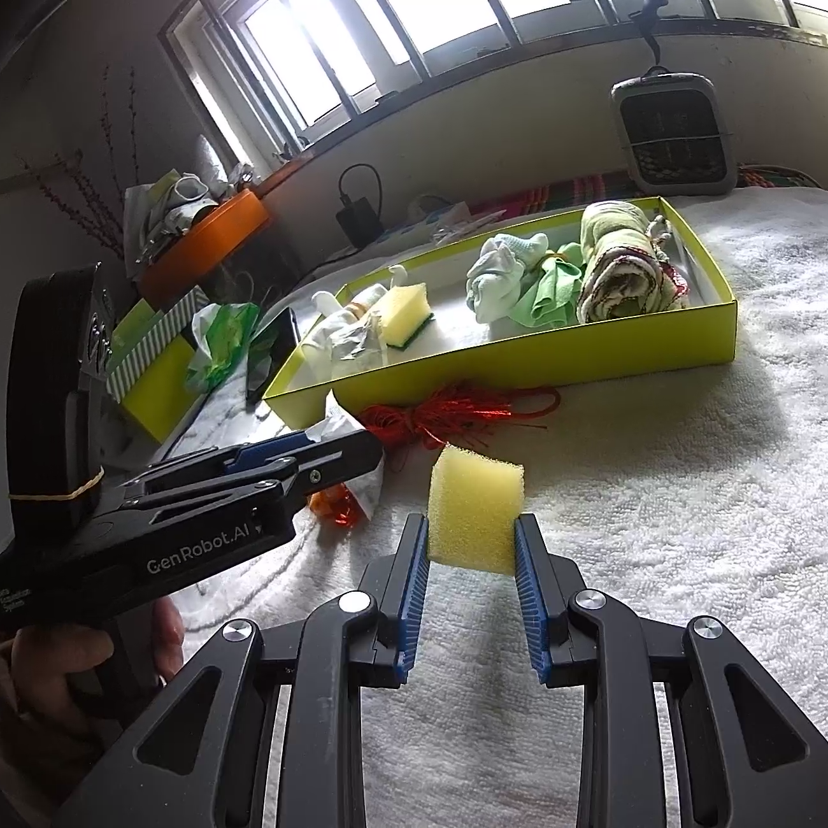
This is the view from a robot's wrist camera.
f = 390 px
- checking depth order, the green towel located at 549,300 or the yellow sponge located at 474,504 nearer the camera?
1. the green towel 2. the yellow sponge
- 2. the yellow sponge
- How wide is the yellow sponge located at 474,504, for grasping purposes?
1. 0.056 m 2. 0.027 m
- 2. 0.027 m
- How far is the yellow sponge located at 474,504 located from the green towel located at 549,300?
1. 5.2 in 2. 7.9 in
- 1. 5.2 in
